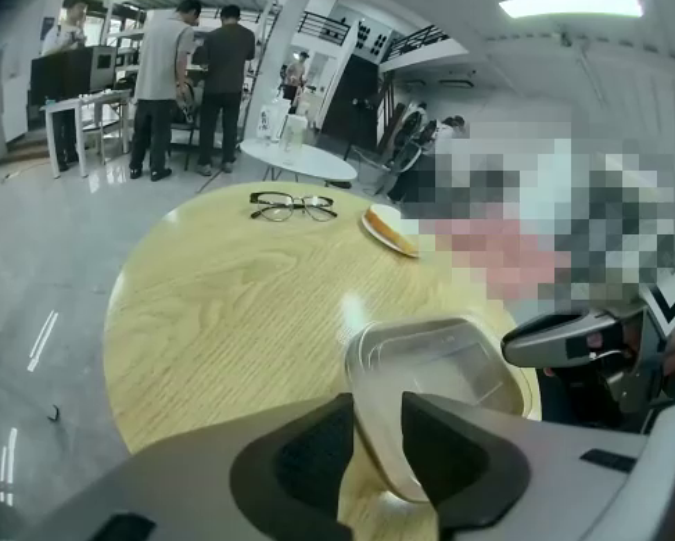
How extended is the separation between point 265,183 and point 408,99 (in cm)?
557.9

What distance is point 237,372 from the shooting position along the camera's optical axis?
5.44 inches

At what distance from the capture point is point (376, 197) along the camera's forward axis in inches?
114.30

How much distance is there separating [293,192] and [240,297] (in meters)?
0.268

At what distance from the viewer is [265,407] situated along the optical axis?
0.413 ft

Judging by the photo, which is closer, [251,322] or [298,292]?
[251,322]

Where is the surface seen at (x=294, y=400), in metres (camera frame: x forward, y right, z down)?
(0.136, -0.034, 0.092)

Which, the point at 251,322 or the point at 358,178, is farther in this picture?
the point at 358,178

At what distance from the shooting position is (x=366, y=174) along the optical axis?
304.8 cm

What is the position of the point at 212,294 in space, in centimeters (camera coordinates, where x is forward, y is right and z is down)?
(17.9, -11.2, 2.0)

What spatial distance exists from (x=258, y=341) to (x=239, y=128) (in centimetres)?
331.7

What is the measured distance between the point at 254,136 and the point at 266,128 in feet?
7.753

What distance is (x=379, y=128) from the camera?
14.126ft

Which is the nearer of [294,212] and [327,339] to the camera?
[327,339]

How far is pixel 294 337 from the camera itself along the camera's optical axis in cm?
17.4

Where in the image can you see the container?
(434, 369)

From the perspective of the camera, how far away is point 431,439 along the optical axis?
63mm

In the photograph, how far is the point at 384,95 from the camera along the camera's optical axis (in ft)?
13.759
